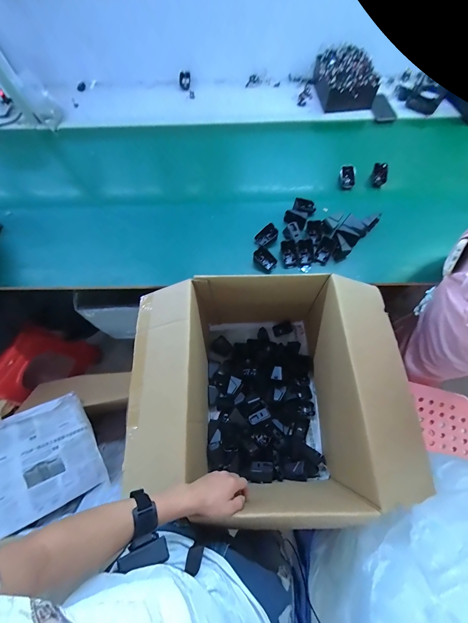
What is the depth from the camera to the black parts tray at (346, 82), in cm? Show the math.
Edge pixels: (345, 44), (345, 111)
Actual size across the view ≈ 25.1 cm
Size in pixels = 111 − 44 = 67 px
Focal length ≈ 260 px
Depth = focal length × actual size ÷ size in pixels = 260 × 25.1 ÷ 67 = 97.4 cm
